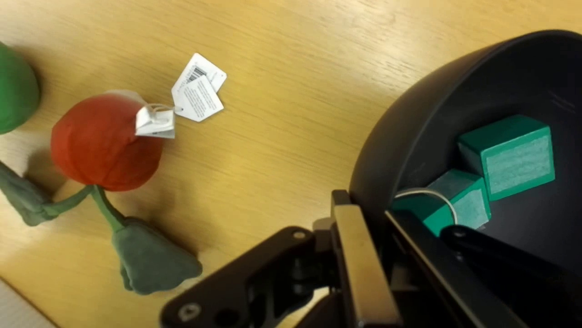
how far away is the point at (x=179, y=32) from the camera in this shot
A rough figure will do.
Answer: The point at (x=179, y=32) has a depth from the camera of 28 cm.
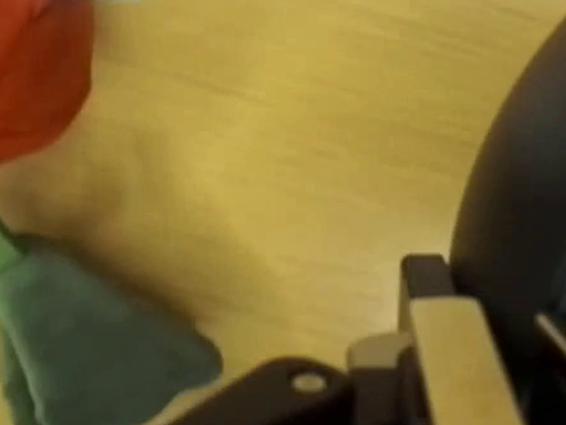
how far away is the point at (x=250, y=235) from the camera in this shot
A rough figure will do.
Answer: The point at (x=250, y=235) has a depth from the camera of 33 cm.
